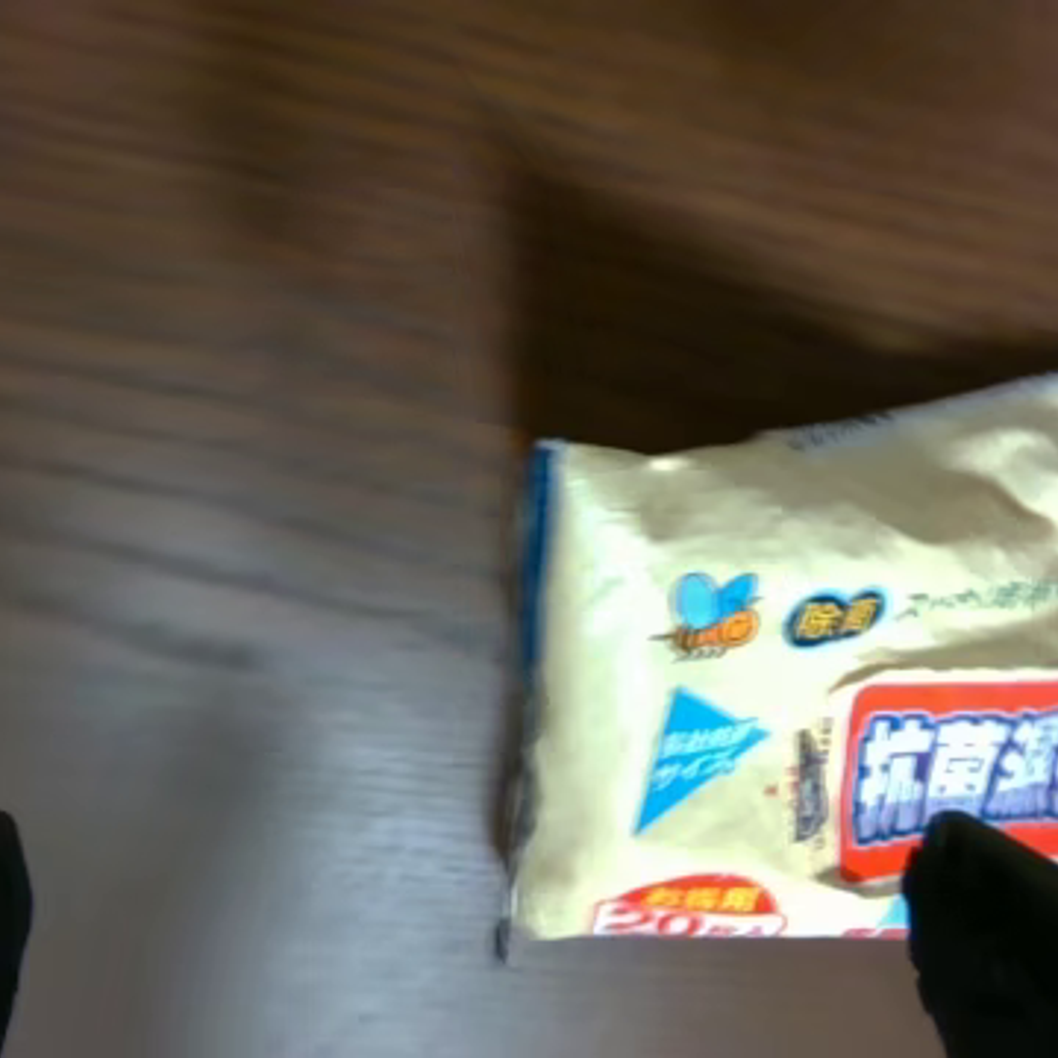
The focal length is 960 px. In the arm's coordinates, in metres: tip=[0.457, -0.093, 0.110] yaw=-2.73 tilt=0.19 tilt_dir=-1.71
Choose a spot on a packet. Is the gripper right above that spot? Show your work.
Packet: at (1003, 603)
Where the gripper would land: (401, 536)
Gap right in the picture: about 0.111 m
Gap up in the picture: about -0.003 m
Picture right, in the arm's axes = (cos(yaw), sin(yaw)) = (cos(-2.73), sin(-2.73)) = (-0.916, -0.400)
Picture up, in the arm's axes = (-sin(yaw), cos(yaw)) = (0.400, -0.916)
Move = gap right * picture right + gap up * picture up = 0.111 * (-0.916, -0.400) + (-0.003) * (0.400, -0.916) = (-0.103, -0.042) m
Goal = tip + move = (0.457, -0.093) + (-0.103, -0.042) = (0.354, -0.135) m
Length of the move = sqrt((-0.103)^2 + (-0.042)^2) = 0.111 m
Lined up (within 0.02 m)? 0.111 >= 0.02, so no
